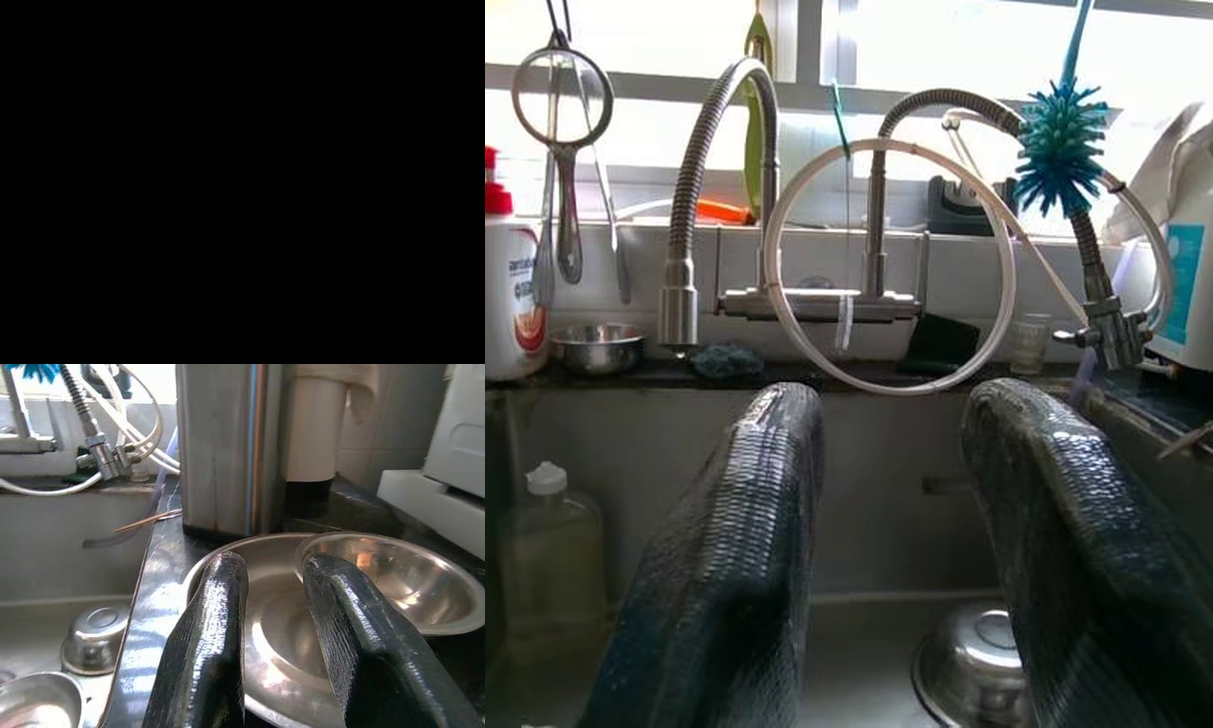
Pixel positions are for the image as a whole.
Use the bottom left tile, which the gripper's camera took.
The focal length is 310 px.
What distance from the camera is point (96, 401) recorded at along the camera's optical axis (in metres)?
0.496

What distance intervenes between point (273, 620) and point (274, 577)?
0.148 ft

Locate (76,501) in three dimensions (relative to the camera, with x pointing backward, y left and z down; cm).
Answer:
(-51.6, 28.1, -7.0)

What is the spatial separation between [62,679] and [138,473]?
343mm

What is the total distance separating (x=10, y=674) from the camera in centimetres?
45.6

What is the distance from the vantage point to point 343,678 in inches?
2.71

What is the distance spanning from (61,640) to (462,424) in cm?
69.6

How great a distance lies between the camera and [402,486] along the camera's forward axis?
0.520m

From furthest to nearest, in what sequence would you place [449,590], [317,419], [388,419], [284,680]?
1. [388,419]
2. [317,419]
3. [449,590]
4. [284,680]

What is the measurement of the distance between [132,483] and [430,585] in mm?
470

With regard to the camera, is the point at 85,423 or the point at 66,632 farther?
the point at 66,632

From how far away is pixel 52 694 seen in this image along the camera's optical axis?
40.2cm

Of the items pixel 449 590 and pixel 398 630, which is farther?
pixel 449 590

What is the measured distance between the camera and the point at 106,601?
58.6 cm

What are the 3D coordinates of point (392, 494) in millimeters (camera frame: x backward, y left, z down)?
(-543, -275, -86)

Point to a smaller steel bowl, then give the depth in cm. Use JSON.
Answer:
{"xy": [393, 583], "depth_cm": 23.6}

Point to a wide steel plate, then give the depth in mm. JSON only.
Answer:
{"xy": [281, 647], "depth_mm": 212}

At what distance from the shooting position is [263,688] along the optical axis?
18.1cm

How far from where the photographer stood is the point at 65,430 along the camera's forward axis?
503 millimetres
